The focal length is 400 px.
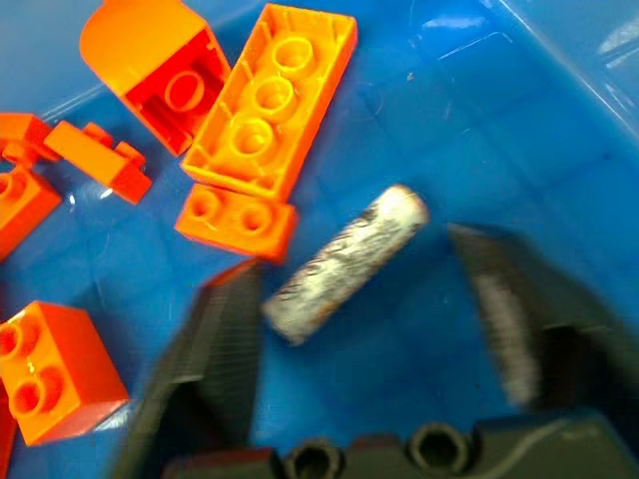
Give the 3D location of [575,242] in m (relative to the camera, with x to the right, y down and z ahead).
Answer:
(0.066, 0.001, 0.098)

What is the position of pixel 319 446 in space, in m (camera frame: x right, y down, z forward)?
(0.001, 0.032, 0.060)

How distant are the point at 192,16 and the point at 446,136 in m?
0.08

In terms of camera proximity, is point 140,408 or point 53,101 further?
point 53,101

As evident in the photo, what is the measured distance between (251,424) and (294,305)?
2.9 centimetres

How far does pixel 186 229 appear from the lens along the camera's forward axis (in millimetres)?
111

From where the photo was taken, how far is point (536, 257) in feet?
0.26

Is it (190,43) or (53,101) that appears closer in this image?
(190,43)

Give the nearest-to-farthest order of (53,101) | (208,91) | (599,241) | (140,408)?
1. (140,408)
2. (599,241)
3. (208,91)
4. (53,101)

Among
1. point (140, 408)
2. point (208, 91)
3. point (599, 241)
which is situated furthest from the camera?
point (208, 91)

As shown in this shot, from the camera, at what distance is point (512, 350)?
0.07m

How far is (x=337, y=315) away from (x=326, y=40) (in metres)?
0.08

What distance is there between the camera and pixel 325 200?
0.11 meters

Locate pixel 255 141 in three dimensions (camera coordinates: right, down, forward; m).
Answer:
(-0.017, -0.028, 0.111)

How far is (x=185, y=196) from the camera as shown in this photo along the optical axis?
0.12m

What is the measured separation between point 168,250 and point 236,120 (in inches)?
1.76

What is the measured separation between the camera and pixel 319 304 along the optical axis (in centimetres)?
9.7

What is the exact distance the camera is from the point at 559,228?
3.93 inches

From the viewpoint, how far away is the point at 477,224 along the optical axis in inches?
4.10

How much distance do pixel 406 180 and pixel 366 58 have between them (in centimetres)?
4.5

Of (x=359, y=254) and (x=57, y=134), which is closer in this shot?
(x=359, y=254)

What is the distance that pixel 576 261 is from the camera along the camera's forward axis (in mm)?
96
